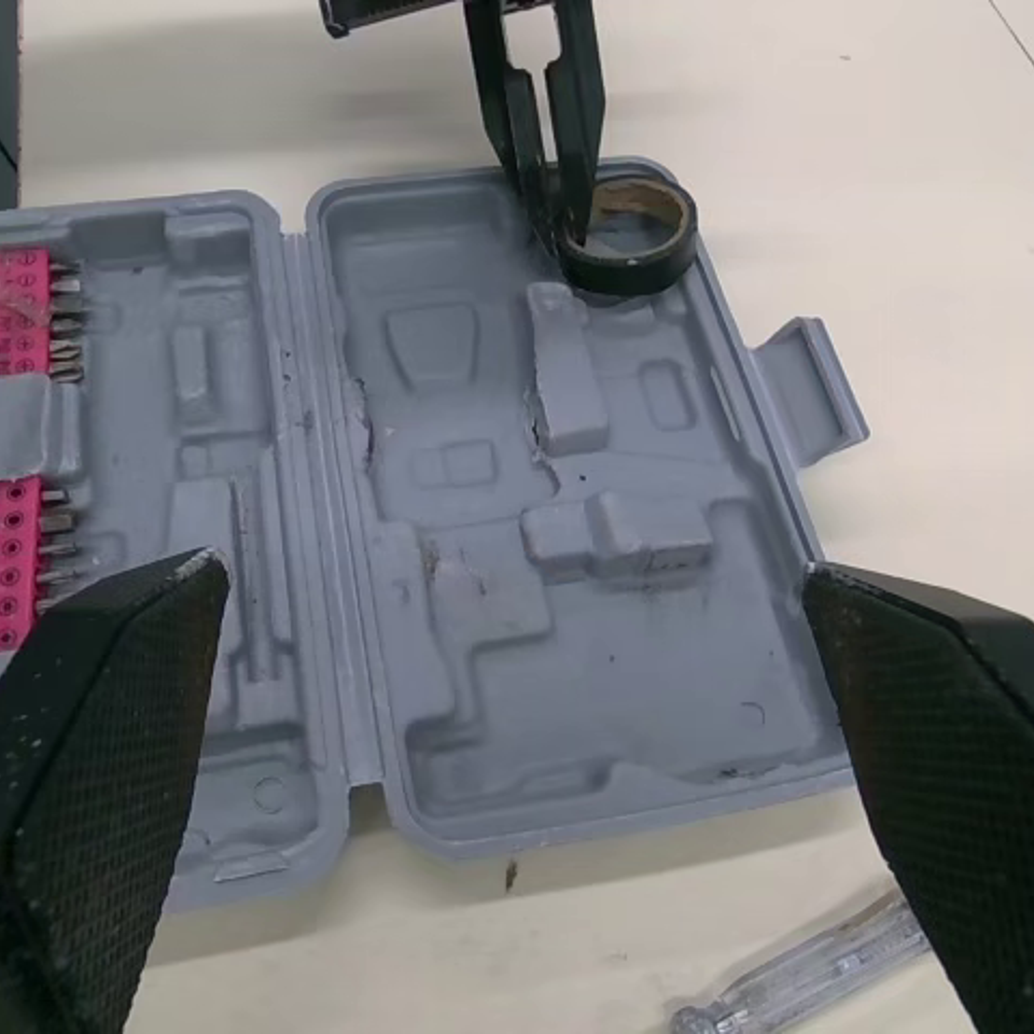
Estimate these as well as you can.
The span of the black tape roll from edge to edge is 4 cm.
